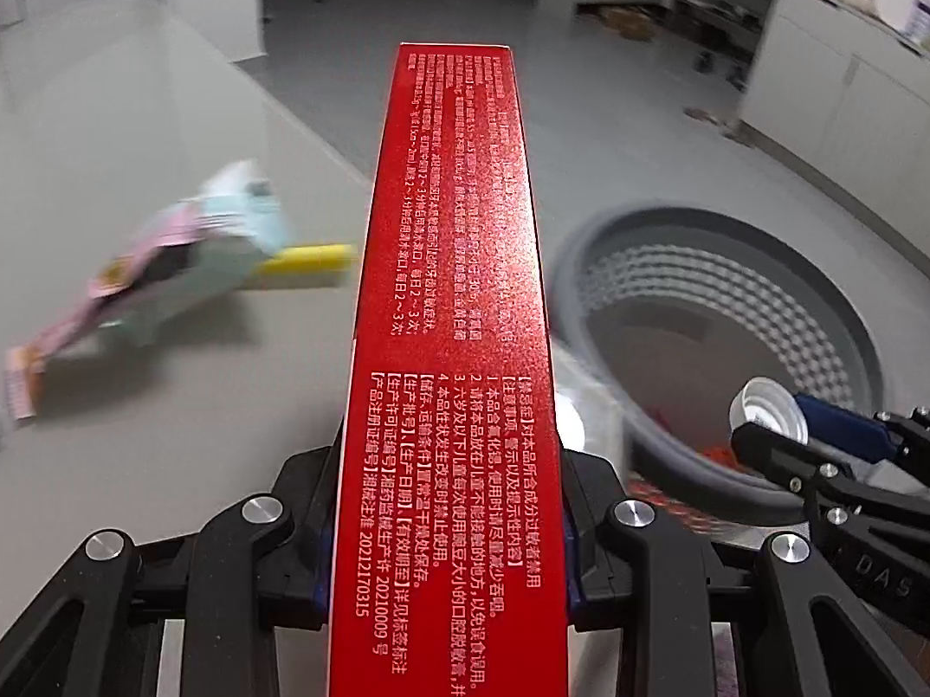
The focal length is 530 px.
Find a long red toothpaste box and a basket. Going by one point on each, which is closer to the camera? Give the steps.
Long red toothpaste box: pixel (457, 357), depth ≈ 9.1 cm
Basket: pixel (587, 261), depth ≈ 34.5 cm
Compare the depths: 9.1 < 34.5
Closer to the camera: long red toothpaste box
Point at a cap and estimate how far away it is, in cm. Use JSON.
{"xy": [765, 406], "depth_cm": 19.6}
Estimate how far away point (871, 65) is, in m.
1.519
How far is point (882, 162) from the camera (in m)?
1.638
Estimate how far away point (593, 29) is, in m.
3.186
